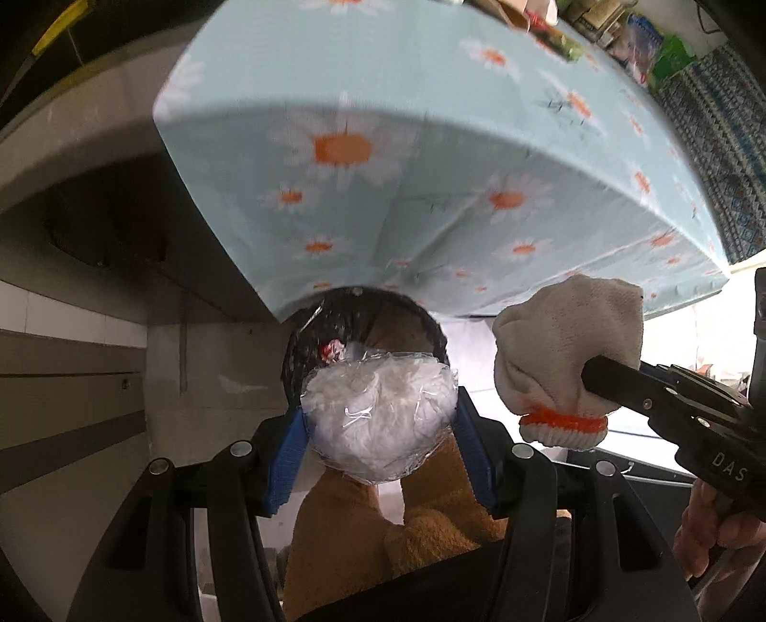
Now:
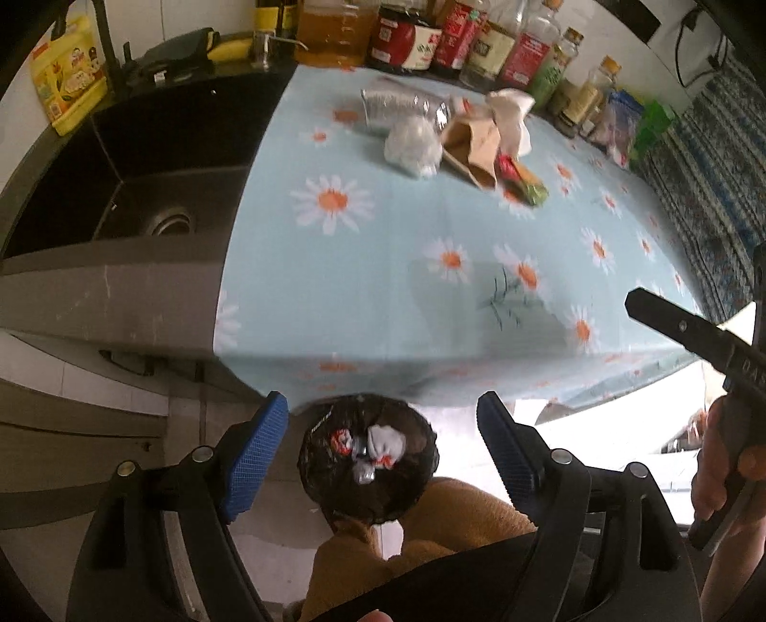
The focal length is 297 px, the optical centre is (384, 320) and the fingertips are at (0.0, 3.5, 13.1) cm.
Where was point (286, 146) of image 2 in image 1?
out of view
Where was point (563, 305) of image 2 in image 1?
[619, 148]
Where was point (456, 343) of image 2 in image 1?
[519, 125]
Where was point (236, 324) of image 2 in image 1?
[196, 79]
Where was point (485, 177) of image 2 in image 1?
[517, 17]
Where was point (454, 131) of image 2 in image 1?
out of view
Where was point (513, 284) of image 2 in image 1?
[566, 103]
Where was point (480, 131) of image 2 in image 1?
out of view
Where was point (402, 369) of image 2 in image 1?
[439, 161]
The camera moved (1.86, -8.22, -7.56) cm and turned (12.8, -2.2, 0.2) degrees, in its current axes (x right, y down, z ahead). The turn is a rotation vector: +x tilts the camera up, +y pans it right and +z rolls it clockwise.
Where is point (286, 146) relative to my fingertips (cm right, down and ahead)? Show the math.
Same point in image 1: out of view, so can't triangulate
Depth by eye ≈ 22.9 cm
Right of the camera ≈ -9.1 cm
Down from the camera ≈ -16.1 cm
From the fingertips = (right, down, depth) − fingertips = (-9.1, -16.1, 22.9) − (0.0, 3.5, 13.1) = (-9.1, -19.6, 9.8) cm
Between the fingers? no
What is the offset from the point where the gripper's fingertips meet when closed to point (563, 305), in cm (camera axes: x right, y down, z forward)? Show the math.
Same point in image 1: (619, 148)
Lens distortion: too large to triangulate
Depth by eye ≈ 23.3 cm
Right of the camera ≈ 16.1 cm
Down from the camera ≈ -1.3 cm
From the fingertips = (right, down, depth) − fingertips = (16.1, -1.3, 23.3) − (0.0, 3.5, 13.1) = (16.1, -4.8, 10.2) cm
Between the fingers? no
